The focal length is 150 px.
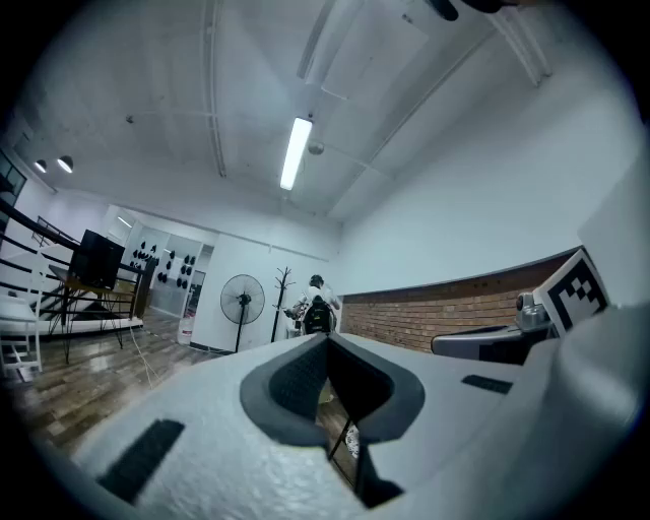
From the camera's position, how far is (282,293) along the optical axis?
253.6cm

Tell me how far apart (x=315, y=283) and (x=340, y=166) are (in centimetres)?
190.2

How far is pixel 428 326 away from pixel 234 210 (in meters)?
3.527

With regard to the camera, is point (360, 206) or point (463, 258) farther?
point (360, 206)

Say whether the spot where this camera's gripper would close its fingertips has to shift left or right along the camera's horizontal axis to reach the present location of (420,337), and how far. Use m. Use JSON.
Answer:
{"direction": "right", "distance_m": 0.951}

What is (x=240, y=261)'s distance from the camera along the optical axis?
253.1 cm

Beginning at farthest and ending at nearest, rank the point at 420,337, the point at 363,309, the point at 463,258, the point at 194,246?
the point at 194,246 > the point at 363,309 > the point at 420,337 > the point at 463,258

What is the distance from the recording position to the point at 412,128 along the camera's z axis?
4.615 ft

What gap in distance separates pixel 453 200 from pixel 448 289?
2.738 feet

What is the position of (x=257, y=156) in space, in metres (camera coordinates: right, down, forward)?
(-1.210, -1.847, 2.333)

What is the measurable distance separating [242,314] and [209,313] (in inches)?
24.58

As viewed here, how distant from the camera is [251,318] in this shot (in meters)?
2.278

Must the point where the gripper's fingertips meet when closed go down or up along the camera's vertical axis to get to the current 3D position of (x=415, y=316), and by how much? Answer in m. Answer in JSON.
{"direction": "down", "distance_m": 0.552}

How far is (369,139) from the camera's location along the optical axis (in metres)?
1.745

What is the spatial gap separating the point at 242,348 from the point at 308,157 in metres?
3.313

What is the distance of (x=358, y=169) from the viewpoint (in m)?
2.257

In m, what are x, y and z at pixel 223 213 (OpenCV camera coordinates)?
(-1.954, -0.880, 2.600)

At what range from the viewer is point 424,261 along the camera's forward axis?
135.0cm

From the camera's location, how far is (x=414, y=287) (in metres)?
1.528

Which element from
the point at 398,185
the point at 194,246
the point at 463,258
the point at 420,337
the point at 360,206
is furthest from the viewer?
the point at 194,246

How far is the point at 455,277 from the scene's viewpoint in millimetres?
1016

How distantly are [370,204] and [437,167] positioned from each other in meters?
1.329

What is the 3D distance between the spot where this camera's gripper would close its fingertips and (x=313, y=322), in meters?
1.428

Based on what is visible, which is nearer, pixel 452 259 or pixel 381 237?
pixel 452 259

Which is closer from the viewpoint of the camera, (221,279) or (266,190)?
(221,279)

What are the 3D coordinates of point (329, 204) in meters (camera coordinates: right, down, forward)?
(0.109, -1.173, 3.185)

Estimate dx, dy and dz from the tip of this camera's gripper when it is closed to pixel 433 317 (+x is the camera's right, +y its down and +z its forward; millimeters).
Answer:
(1028, 506, 1118)
